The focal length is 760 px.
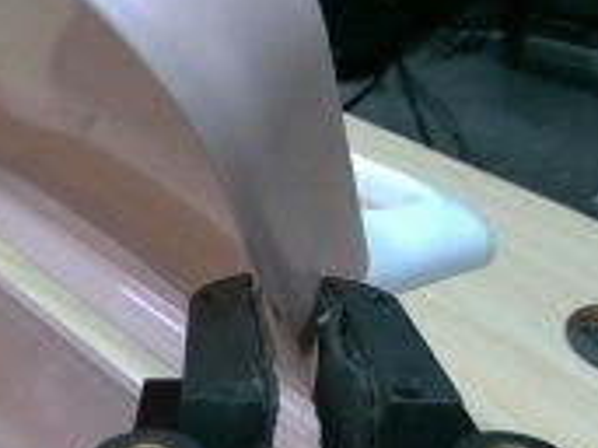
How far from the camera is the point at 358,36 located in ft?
5.67

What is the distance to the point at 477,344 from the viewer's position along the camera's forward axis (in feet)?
1.31

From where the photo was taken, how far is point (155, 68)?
0.272ft

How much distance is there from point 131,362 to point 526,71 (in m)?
1.64

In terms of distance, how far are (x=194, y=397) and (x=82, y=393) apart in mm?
194

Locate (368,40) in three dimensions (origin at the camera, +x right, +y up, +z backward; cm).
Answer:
(14.8, 40.0, -174.1)

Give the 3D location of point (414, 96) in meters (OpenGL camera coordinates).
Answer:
(0.251, 0.280, -1.763)

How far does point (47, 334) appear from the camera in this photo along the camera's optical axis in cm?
23.8

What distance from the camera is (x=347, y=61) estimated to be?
5.826ft

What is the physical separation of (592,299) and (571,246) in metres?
0.04

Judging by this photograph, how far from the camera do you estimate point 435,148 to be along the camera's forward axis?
1622 mm

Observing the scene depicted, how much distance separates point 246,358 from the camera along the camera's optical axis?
0.08m

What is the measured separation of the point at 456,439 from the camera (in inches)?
2.93

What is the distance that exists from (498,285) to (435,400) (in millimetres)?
371

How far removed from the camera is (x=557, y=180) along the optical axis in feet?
5.08

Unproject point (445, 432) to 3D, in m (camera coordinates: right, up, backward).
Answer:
(0.014, -0.020, -0.075)
